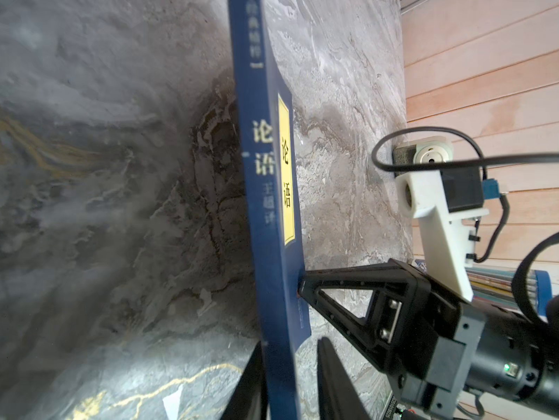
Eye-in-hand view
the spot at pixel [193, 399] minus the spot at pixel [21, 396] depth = 1.7 inches
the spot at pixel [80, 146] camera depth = 3.9 inches
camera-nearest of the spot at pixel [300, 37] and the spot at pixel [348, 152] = the spot at pixel [300, 37]
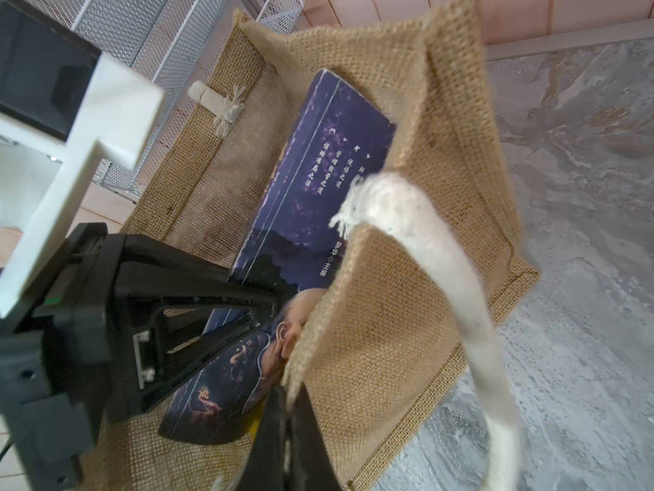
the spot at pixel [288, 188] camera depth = 5.1 inches
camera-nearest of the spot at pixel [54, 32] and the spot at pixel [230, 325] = the spot at pixel [54, 32]
